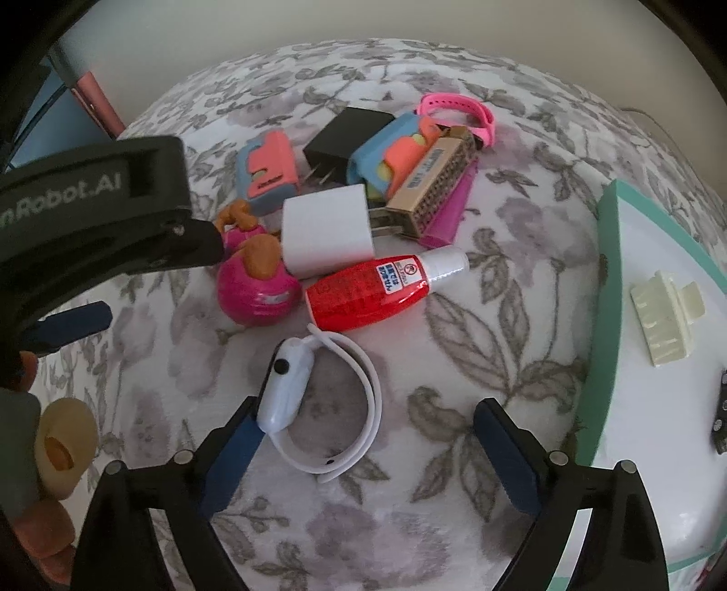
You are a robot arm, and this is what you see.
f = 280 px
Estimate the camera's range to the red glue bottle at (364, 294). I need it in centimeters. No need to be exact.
The red glue bottle at (364, 294) sits about 12 centimeters away.
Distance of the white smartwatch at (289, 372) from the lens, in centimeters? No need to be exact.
The white smartwatch at (289, 372) sits about 11 centimeters away.
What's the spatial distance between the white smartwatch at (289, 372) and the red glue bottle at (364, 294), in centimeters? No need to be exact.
Looks like 5 centimeters.
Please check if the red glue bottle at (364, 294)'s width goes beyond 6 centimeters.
no
